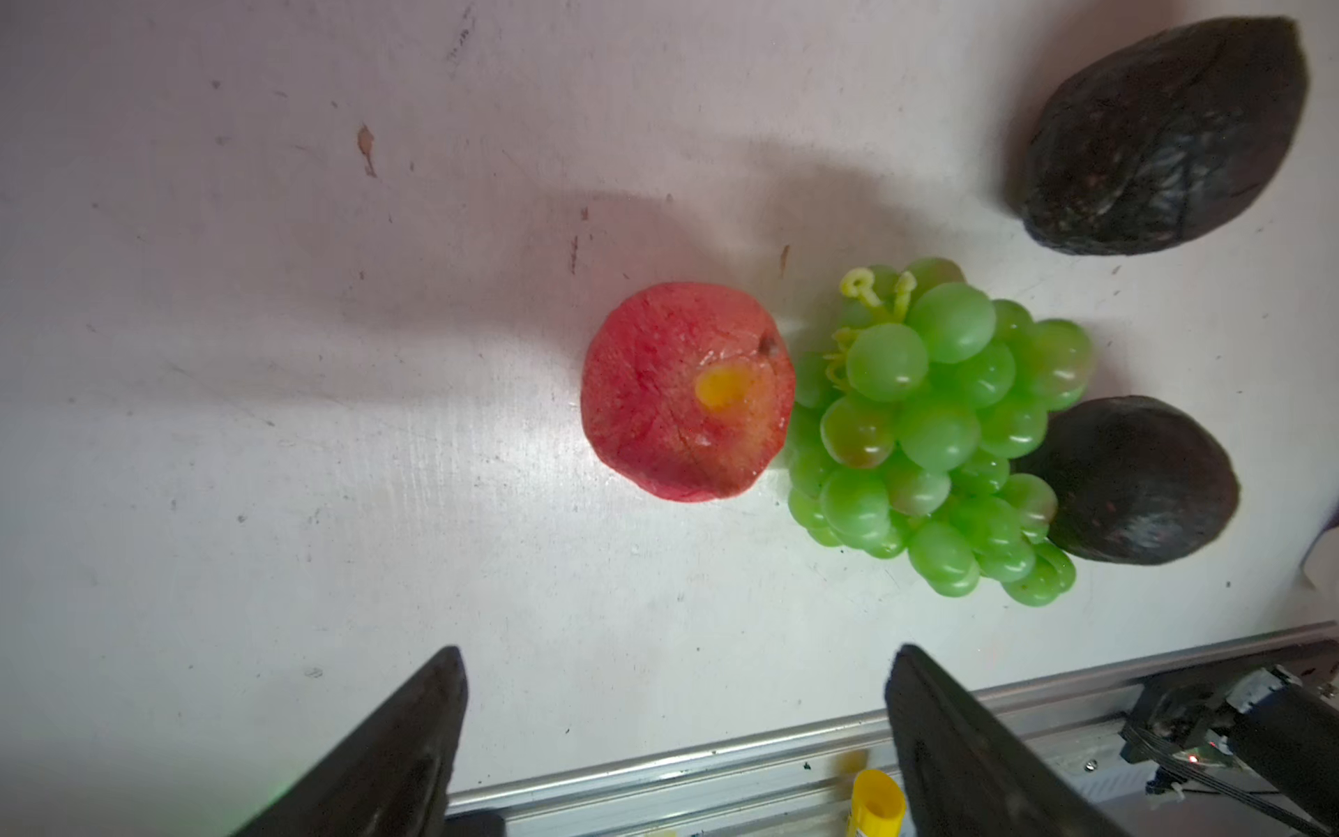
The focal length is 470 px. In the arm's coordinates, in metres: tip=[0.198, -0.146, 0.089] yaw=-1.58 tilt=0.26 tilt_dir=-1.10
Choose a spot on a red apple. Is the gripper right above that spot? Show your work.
Red apple: at (685, 376)
Spot straight below the gripper: (614, 482)
Gap right in the picture: about 0.013 m
Gap up in the picture: about 0.049 m
Picture right, in the arm's axes = (cos(yaw), sin(yaw)) = (cos(-1.58), sin(-1.58)) = (-0.009, -1.000)
Picture up, in the arm's axes = (-sin(yaw), cos(yaw)) = (1.000, -0.009)
Move = gap right * picture right + gap up * picture up = 0.013 * (-0.009, -1.000) + 0.049 * (1.000, -0.009) = (0.049, -0.013) m
Target = tip + move = (0.198, -0.146) + (0.049, -0.013) = (0.247, -0.159) m
Length of the move = sqrt(0.049^2 + (-0.013)^2) = 0.051 m
Lined up (within 0.02 m)? 0.051 >= 0.02, so no
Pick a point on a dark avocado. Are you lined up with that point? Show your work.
Dark avocado: at (1137, 469)
Spot straight below the gripper: (614, 482)
Gap right in the picture: about 0.168 m
Gap up in the picture: about 0.010 m
Picture right, in the arm's axes = (cos(yaw), sin(yaw)) = (cos(-1.58), sin(-1.58)) = (-0.009, -1.000)
Picture up, in the arm's axes = (-sin(yaw), cos(yaw)) = (1.000, -0.009)
Move = gap right * picture right + gap up * picture up = 0.168 * (-0.009, -1.000) + 0.010 * (1.000, -0.009) = (0.008, -0.168) m
Target = tip + move = (0.198, -0.146) + (0.008, -0.168) = (0.206, -0.314) m
Length of the move = sqrt(0.008^2 + (-0.168)^2) = 0.168 m
Lined up (within 0.02 m)? 0.168 >= 0.02, so no
